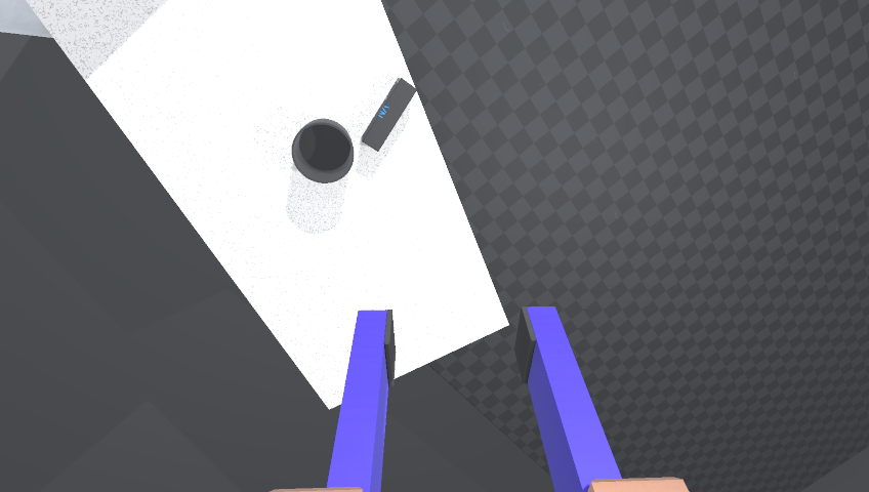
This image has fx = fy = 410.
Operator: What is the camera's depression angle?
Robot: 64°
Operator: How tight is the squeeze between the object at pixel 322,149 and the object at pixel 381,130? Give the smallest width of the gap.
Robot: 0.01 metres
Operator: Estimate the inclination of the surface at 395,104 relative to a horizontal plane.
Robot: 0°
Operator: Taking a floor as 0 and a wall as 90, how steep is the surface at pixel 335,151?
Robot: 0°
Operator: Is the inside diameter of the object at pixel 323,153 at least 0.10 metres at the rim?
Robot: nope
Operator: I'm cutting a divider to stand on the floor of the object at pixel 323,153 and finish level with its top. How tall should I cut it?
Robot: 0.04 metres
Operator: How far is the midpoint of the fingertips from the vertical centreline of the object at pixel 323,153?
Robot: 0.06 metres
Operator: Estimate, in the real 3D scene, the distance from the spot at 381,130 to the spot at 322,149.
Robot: 0.06 metres
